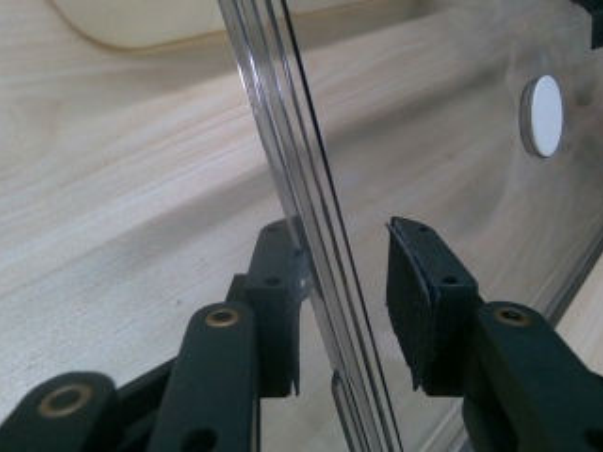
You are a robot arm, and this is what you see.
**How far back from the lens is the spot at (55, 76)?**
roughly 166 millimetres

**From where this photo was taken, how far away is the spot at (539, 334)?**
roughly 66 millimetres

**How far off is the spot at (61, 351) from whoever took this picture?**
roughly 125 millimetres

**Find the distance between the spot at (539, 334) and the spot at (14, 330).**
roughly 138 millimetres

